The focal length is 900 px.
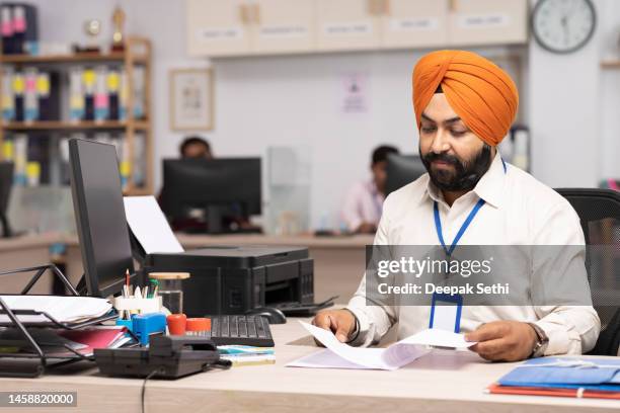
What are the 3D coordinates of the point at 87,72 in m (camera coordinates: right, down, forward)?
(-1.63, -0.99, 6.61)

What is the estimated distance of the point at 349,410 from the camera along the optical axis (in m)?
1.34

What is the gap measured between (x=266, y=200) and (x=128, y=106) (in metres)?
1.52

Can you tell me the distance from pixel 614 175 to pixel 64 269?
357 centimetres

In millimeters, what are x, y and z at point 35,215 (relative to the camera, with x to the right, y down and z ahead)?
(-1800, 57, 5906)

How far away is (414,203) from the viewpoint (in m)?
2.14

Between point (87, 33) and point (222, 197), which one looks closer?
point (222, 197)

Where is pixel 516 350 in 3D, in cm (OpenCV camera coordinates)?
(37, 26, 160)

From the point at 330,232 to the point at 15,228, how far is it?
7.02ft

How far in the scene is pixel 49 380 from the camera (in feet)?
4.84

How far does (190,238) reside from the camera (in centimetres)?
502

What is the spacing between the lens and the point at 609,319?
2.11 m

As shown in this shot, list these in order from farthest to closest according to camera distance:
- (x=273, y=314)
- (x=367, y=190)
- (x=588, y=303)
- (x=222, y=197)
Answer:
(x=367, y=190), (x=222, y=197), (x=273, y=314), (x=588, y=303)

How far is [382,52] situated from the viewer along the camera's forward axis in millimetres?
6383

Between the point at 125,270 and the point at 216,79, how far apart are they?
15.8 ft

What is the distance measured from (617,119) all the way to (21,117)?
14.1ft

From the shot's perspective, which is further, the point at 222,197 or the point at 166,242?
the point at 222,197

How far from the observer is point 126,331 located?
1.65m

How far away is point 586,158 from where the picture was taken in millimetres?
5812

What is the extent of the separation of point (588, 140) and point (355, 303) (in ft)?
13.6

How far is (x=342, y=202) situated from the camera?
258 inches

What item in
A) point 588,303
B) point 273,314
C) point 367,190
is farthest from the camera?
point 367,190
